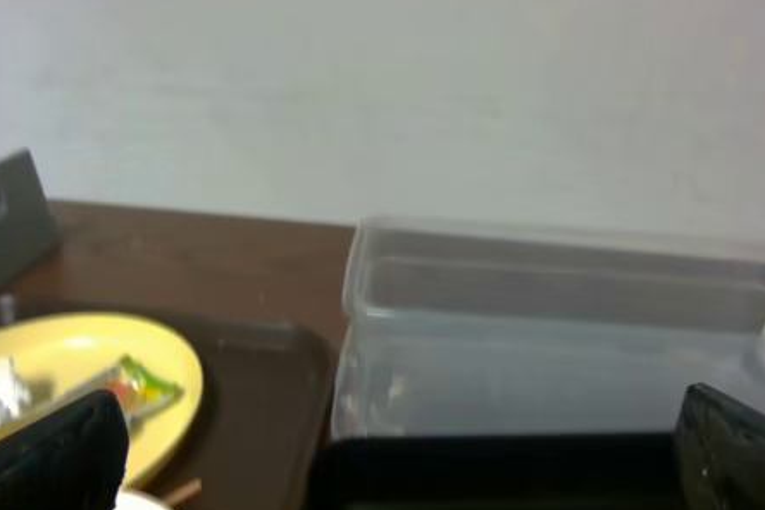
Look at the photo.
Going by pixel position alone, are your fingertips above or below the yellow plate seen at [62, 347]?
below
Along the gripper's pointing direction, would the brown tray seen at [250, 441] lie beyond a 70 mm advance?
yes
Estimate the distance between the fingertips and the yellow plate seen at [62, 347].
approximately 0.379 m
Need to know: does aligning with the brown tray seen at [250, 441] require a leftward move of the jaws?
yes
